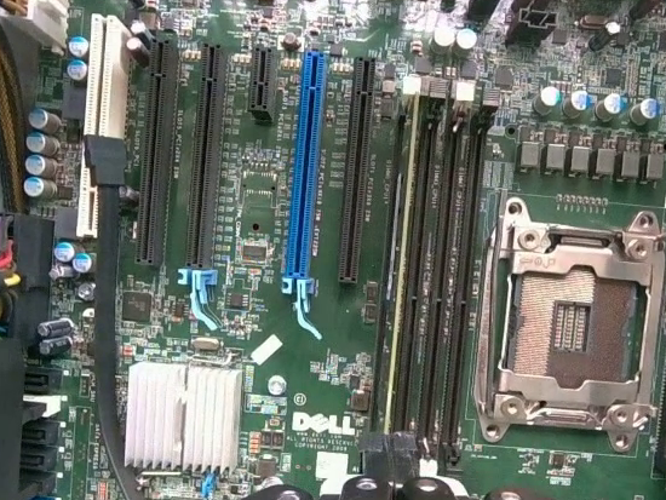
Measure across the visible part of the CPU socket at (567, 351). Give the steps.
Actual size ≈ 8.3 cm
Edge pixels: (562, 426), (577, 228)
Size in the image = √((577 - 562)² + (426 - 228)²) = 199 px
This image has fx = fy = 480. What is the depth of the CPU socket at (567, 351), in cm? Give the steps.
Distance = focal length × actual size / size in the image = 480 × 8.3 / 199 = 20.0 cm
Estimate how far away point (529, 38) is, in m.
0.194
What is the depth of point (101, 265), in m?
0.186
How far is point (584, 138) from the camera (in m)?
0.198
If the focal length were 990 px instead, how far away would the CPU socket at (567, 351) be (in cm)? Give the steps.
Distance = focal length × actual size / size in the image = 990 × 8.3 / 199 = 41.3 cm
